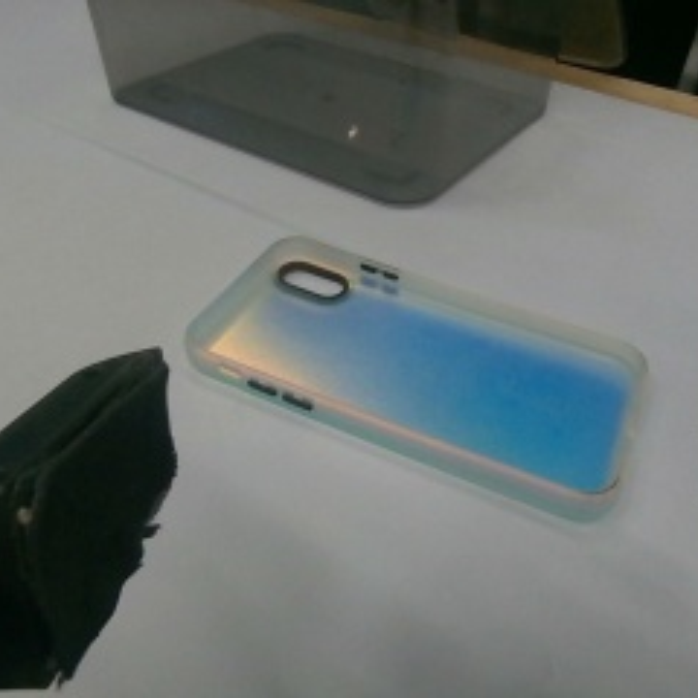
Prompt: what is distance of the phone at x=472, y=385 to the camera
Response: From the viewpoint of this photo, the phone at x=472, y=385 is 213 millimetres away.

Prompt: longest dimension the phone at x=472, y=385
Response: In real life, the phone at x=472, y=385 is about 153 millimetres long.

